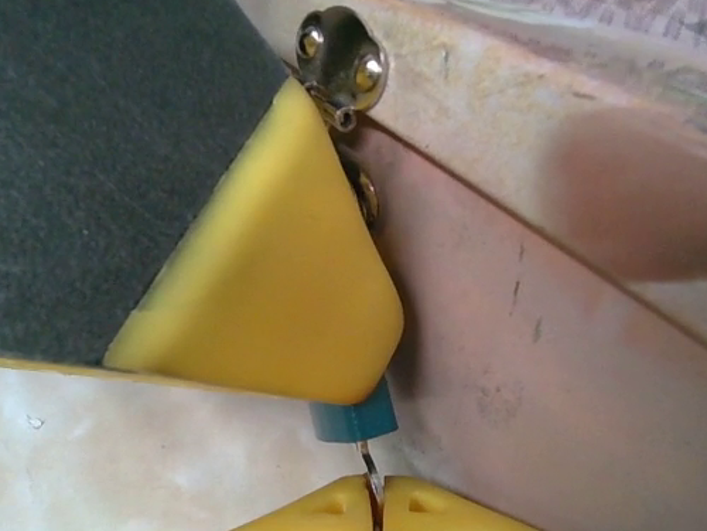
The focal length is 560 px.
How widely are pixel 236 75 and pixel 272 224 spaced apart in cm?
1.6

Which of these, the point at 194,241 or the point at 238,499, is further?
the point at 238,499

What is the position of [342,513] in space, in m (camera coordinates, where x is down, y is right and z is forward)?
(0.035, -0.001, 0.077)

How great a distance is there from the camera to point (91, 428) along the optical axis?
185 millimetres

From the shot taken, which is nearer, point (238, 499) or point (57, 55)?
point (57, 55)

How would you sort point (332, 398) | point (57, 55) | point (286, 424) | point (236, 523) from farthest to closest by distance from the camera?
point (286, 424) → point (236, 523) → point (332, 398) → point (57, 55)

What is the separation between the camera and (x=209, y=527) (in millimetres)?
160

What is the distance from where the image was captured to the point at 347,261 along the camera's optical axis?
2.61 inches

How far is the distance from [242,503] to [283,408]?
0.033 m

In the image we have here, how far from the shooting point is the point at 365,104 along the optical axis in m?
0.077

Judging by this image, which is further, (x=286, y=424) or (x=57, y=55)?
(x=286, y=424)

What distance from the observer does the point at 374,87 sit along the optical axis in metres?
0.076

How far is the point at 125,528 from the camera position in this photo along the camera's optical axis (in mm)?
161

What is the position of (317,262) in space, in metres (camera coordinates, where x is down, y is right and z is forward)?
(0.000, -0.004, 0.062)

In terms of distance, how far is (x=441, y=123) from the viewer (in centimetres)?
6.6

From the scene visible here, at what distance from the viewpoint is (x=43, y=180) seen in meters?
0.049

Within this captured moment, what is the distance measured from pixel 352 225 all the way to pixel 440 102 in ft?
0.058

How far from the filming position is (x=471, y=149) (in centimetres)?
6.3

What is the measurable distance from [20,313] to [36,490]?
0.516ft

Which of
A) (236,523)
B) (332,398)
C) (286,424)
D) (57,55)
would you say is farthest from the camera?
(286,424)

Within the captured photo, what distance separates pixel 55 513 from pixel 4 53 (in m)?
0.161

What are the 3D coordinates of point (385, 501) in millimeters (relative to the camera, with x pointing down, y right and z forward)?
(34, 5, 79)
